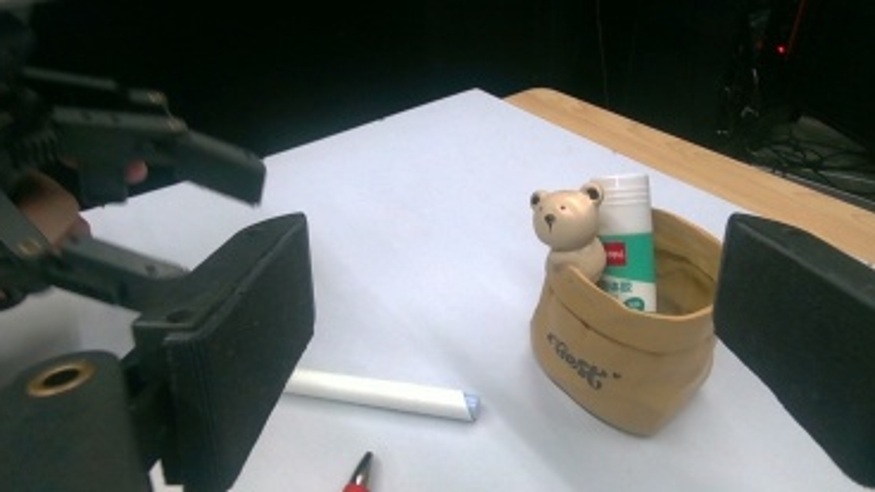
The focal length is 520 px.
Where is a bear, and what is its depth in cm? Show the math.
Pixel: (567, 210)
Edge pixels: (537, 234), (599, 232)
Size in the image = sqrt((599 - 537)^2 + (234 - 232)^2) = 62 px
Real size ≈ 2.5 cm
Depth = focal length * real size / size in the image = 520 * 2.5 / 62 = 21.0 cm
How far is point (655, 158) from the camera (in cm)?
48.1
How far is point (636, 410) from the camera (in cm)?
21.9
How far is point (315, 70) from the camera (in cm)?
113.3
